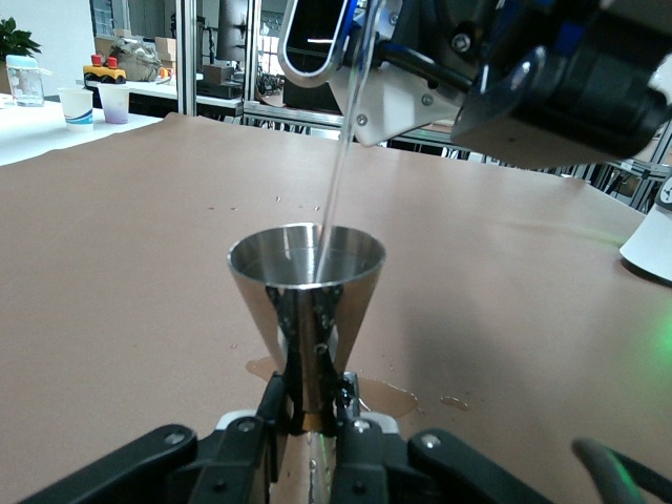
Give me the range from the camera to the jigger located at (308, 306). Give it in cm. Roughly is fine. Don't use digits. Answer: Eleven centimetres
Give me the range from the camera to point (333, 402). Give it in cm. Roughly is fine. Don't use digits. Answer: Fourteen centimetres
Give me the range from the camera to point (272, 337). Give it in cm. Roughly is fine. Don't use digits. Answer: Twelve centimetres
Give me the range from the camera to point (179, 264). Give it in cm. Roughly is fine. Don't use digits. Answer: Forty-two centimetres
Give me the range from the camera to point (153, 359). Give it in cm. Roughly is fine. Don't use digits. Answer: Twenty-nine centimetres
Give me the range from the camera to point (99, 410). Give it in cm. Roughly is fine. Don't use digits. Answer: Twenty-five centimetres
